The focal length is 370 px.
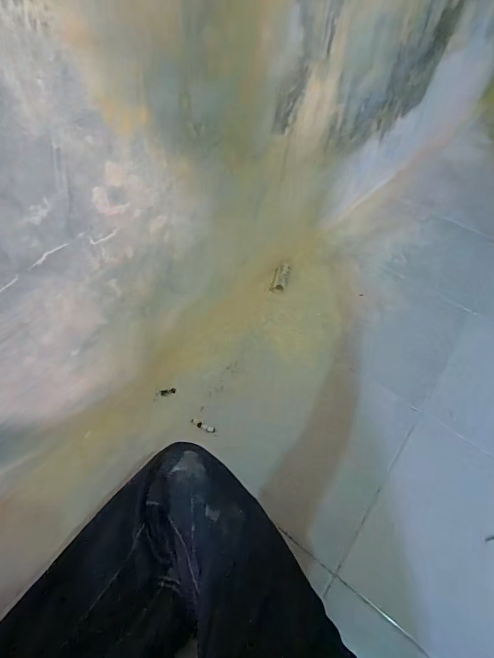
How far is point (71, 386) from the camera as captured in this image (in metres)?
0.665

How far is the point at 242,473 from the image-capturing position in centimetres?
71.8

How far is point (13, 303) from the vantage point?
19.30 inches

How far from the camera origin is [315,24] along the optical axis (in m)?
0.633

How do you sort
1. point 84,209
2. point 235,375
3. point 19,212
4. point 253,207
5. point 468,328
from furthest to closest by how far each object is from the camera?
point 468,328, point 235,375, point 253,207, point 84,209, point 19,212

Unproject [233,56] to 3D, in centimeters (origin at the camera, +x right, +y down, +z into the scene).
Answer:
(-2.0, -40.4, 54.1)

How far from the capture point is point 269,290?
1.033 metres

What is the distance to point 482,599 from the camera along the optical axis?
2.133 feet

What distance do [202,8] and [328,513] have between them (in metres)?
0.821

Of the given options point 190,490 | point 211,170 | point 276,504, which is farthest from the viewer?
point 276,504

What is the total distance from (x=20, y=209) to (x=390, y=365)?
31.81 inches

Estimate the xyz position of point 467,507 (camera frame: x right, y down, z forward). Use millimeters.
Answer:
(436, 352, 728)

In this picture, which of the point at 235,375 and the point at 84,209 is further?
the point at 235,375

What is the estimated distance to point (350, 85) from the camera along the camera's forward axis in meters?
0.841

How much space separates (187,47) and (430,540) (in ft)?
3.059

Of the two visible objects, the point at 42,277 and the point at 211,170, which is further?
the point at 211,170

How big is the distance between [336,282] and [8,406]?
0.830 metres

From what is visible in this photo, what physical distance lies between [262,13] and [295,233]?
554 millimetres

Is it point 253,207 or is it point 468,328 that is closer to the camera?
point 253,207

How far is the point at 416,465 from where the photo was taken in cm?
79.2

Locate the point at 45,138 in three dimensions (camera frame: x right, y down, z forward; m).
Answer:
(-0.222, -0.210, 0.406)

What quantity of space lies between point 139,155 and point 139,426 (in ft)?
1.801

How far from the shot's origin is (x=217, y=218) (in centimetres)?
71.5
